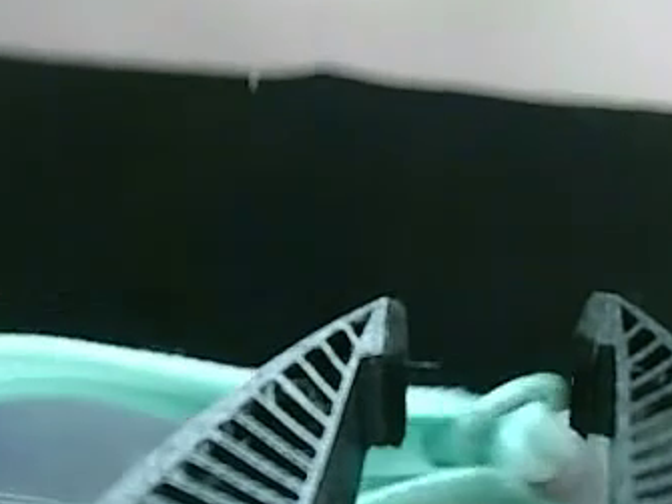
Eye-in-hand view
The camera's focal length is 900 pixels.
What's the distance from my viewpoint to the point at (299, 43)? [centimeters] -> 48.9
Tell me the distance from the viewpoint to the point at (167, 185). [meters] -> 0.498
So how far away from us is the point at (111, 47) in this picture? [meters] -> 0.561
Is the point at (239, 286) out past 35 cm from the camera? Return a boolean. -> True
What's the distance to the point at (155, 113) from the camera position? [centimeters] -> 53.6
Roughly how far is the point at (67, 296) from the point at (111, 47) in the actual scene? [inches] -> 6.6
